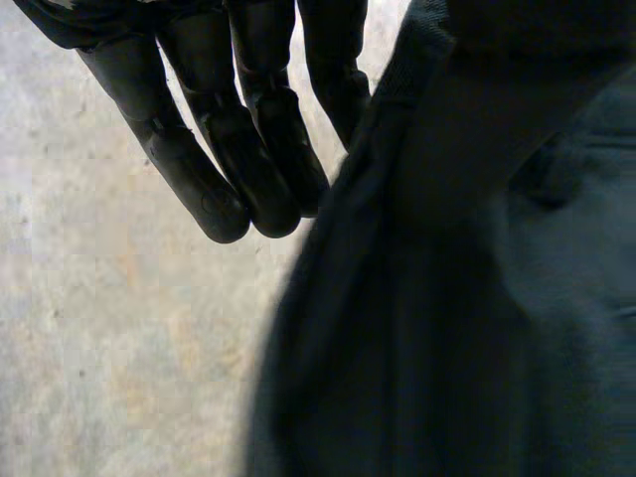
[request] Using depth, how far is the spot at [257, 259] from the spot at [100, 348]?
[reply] 256 mm
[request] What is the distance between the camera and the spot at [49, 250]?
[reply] 583 mm
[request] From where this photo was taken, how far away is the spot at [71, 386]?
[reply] 541 mm
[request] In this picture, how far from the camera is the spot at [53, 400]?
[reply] 535 mm
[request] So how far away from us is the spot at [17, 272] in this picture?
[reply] 573 mm
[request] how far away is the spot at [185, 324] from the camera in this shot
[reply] 567 mm
